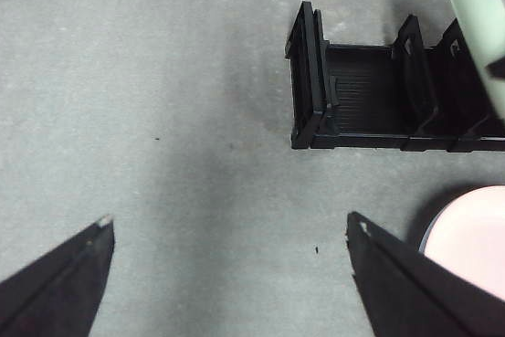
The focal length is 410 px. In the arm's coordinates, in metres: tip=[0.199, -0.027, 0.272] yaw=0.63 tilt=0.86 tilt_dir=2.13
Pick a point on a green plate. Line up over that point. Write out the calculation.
Green plate: at (485, 9)
Spot straight below the gripper: (210, 308)
Error right in the picture ~ 0.192 m
Error up in the picture ~ 0.185 m
Picture right, in the arm's axes = (cos(yaw), sin(yaw)) = (cos(0.63), sin(0.63)) = (0.808, 0.589)
Picture up, in the arm's axes = (-sin(yaw), cos(yaw)) = (-0.589, 0.808)
Move = error right * picture right + error up * picture up = 0.192 * (0.808, 0.589) + 0.185 * (-0.589, 0.808) = (0.046, 0.263) m
Goal = tip + move = (0.199, -0.027) + (0.046, 0.263) = (0.245, 0.236) m
Length of the move = sqrt(0.046**2 + 0.263**2) = 0.267 m
Lined up before the move (within 0.02 m)? 0.267 >= 0.02, so no
